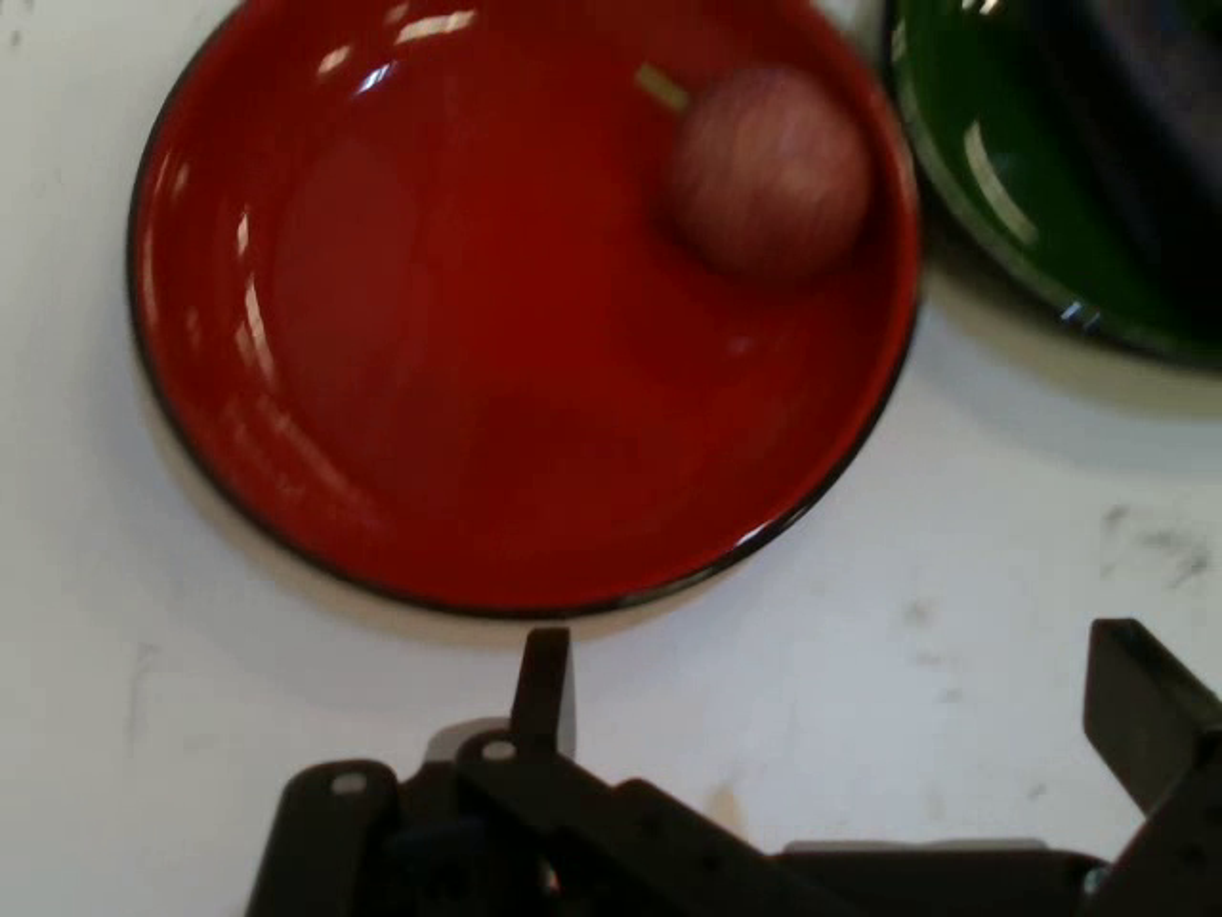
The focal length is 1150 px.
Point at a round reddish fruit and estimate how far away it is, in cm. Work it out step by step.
Position in the image: (770, 172)
Opposite edges: (751, 277), (795, 72)
Span in pixels = √((795 − 751)² + (277 − 72)²) = 210 px
Actual span ≈ 6.3 cm
Depth = focal length × actual span / span in pixels = 1150 × 6.3 / 210 = 34.5 cm
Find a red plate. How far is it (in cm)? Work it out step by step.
Position in the image: (434, 342)
Opposite edges: (134, 307), (913, 307)
Span in pixels = 913 − 134 = 779 px
Actual span ≈ 23.5 cm
Depth = focal length × actual span / span in pixels = 1150 × 23.5 / 779 = 34.7 cm
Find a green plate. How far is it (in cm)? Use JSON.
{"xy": [995, 151], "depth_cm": 41.0}
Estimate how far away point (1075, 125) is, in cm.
40.2
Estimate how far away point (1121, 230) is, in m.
0.402
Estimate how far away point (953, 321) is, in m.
0.394
